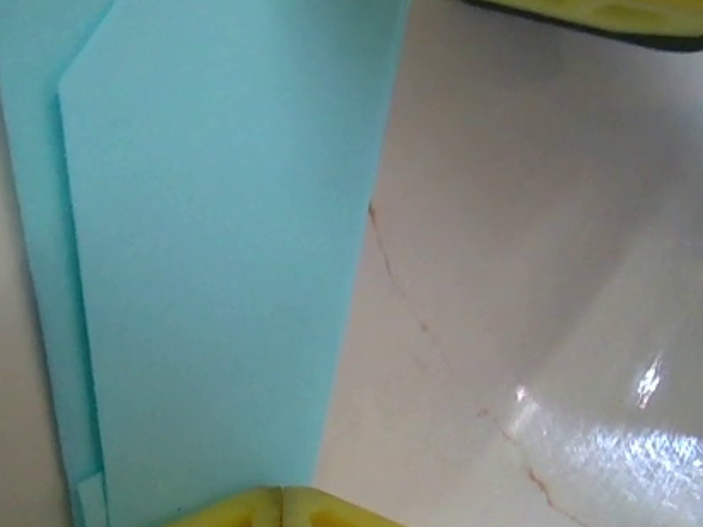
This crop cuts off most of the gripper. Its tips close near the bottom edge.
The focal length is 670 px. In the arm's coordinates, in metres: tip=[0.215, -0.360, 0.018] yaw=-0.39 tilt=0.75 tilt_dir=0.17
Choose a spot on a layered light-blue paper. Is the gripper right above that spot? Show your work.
Layered light-blue paper: pixel (195, 55)
Going straight down, the gripper lands at: (268, 517)
Error right in the image ≈ -0.012 m
Error up in the image ≈ 0.062 m
Image right, in the arm's axes = (cos(yaw), sin(yaw)) = (cos(-0.39), sin(-0.39)) = (0.925, -0.380)
Image up, in the arm's axes = (-sin(yaw), cos(yaw)) = (0.380, 0.925)
Move = error right × image right + error up × image up = -0.012 × (0.925, -0.380) + 0.062 × (0.380, 0.925) = (0.012, 0.062) m
Target = tip + move = (0.215, -0.360) + (0.012, 0.062) = (0.227, -0.298) m
Length of the move = √(0.012² + 0.062²) = 0.063 m
Lined up (within 0.02 m)? 0.063 ≥ 0.02, so no
